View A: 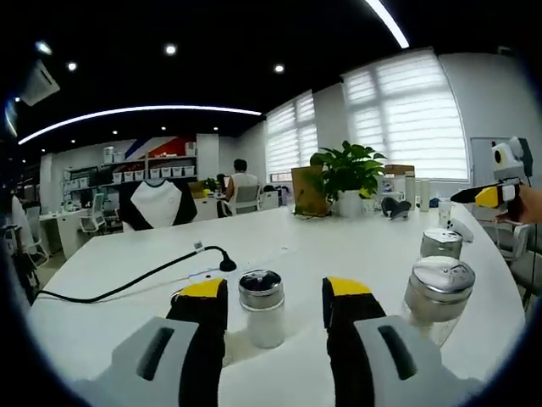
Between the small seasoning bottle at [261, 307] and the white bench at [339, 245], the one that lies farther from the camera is the white bench.
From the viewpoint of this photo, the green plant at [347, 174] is 0.75 metres away.
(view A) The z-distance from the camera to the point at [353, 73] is 2.07 metres.
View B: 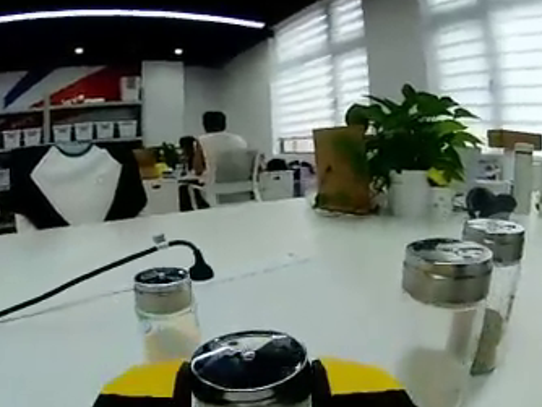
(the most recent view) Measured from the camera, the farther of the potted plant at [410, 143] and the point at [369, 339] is the potted plant at [410, 143].
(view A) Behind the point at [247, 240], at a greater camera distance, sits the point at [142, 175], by 3.01 metres.
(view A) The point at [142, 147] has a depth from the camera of 3.70 metres.
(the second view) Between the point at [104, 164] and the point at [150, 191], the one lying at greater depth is the point at [150, 191].
